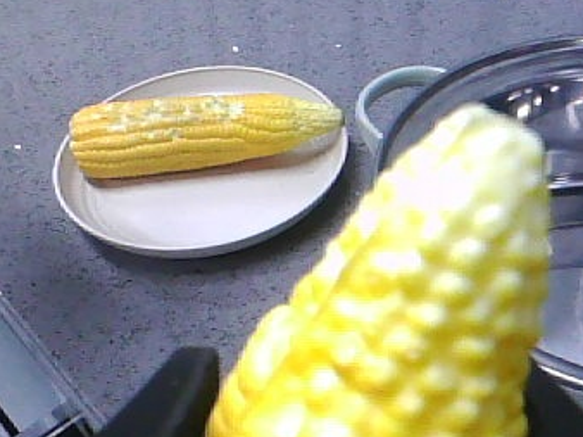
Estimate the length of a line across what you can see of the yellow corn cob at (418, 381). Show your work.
Real size ≈ 3.2 cm
Edge pixels: (240, 359), (521, 395)
Size in the image = √((521 − 240)² + (395 − 359)²) = 283 px
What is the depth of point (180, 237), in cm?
53.9
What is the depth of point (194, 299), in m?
0.51
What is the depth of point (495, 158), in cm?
9.0
